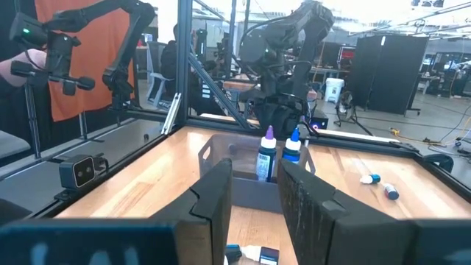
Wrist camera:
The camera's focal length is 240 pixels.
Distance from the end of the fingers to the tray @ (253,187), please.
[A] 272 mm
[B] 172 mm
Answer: [A]
